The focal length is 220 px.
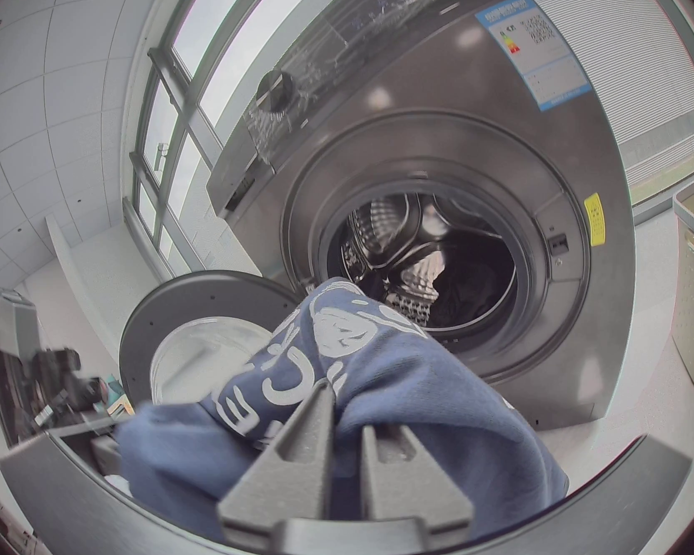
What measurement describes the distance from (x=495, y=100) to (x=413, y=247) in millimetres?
442

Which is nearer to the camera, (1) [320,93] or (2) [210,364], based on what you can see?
(1) [320,93]

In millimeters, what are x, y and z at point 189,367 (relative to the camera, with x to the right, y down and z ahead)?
(-273, 160, 310)

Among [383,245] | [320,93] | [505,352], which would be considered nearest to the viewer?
[320,93]

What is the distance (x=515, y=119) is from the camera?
138 mm

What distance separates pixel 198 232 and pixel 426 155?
2496 millimetres

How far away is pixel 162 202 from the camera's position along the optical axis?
207.4cm

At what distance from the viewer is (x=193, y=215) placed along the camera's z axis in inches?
74.45

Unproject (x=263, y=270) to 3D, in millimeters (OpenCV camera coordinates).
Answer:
(-177, -15, 445)

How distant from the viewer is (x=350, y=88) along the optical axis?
7.18 inches

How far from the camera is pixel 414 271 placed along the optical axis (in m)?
0.611

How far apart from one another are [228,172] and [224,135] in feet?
4.504

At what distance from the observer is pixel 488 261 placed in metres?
0.380

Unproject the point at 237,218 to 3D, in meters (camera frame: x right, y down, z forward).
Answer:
(-0.217, -0.116, 0.391)

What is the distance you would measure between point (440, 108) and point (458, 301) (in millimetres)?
357

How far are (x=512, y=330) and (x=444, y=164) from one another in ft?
0.781

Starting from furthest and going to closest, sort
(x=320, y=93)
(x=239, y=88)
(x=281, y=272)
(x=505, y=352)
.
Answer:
1. (x=239, y=88)
2. (x=281, y=272)
3. (x=505, y=352)
4. (x=320, y=93)

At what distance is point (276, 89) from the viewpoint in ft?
0.669

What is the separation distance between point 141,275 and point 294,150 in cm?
402.5

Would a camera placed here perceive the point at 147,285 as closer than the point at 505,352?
No

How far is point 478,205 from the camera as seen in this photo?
0.658 ft

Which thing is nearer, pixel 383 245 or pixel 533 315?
pixel 533 315

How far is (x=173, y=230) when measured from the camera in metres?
2.173
